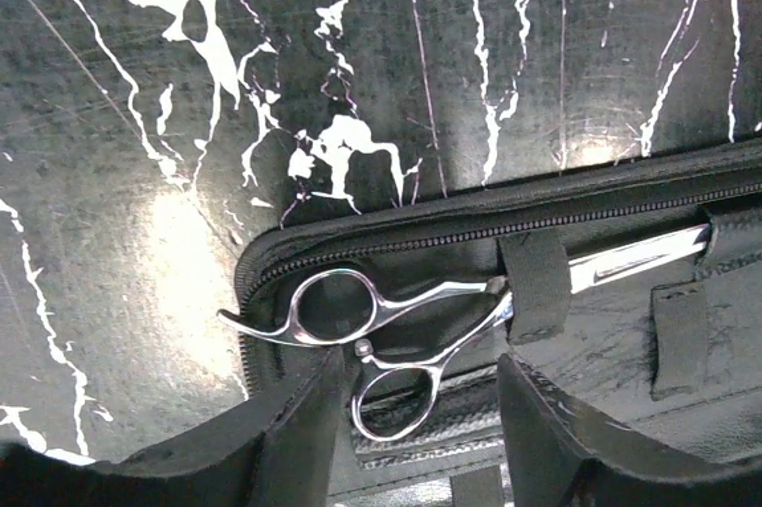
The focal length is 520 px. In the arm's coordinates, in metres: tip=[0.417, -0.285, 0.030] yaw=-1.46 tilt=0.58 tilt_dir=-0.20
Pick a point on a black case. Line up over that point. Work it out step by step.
Black case: pixel (761, 319)
Where the gripper would land: (416, 355)
Error right in the image ≈ 0.122 m
Error up in the image ≈ 0.004 m
Image right, in the arm's axes = (cos(yaw), sin(yaw)) = (cos(-1.46), sin(-1.46)) = (0.111, -0.994)
Image up, in the arm's axes = (-sin(yaw), cos(yaw)) = (0.994, 0.111)
Move = error right × image right + error up × image up = 0.122 × (0.111, -0.994) + 0.004 × (0.994, 0.111) = (0.018, -0.121) m
Goal = tip + move = (0.417, -0.285) + (0.018, -0.121) = (0.435, -0.406) m
Length of the move = √(0.018² + (-0.121)²) = 0.122 m
Lined up before the move (within 0.02 m)? 0.122 ≥ 0.02, so no
